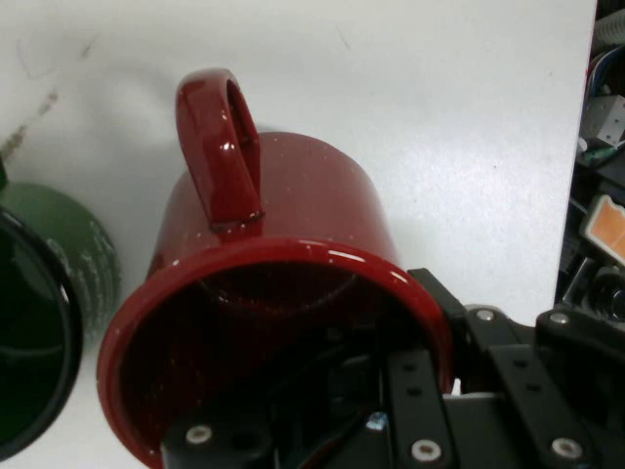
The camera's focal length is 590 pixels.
[request] Which sits in front relative to the camera, point [247, 202] or point [39, 153]?
[reply] point [247, 202]
[request] is the camera less than 7.4 centimetres away from point [262, 249]
[reply] no
[request] Quick one: depth of point [512, 50], in centimetres?
[reply] 25.1 centimetres
[request] In this picture, how far from the camera is the green mug at [39, 323], in centimetres?
[reply] 25.6 centimetres
[request] How far away from the viewer does point [302, 65] sit, in centimetres?
[reply] 24.5 centimetres
[request] Compute the depth of point [25, 116] in camera coordinates. In centimetres, please.
[reply] 24.0 centimetres
[request] Estimate how far from the lens point [458, 138] is. In centimetres, please.
[reply] 25.6 centimetres
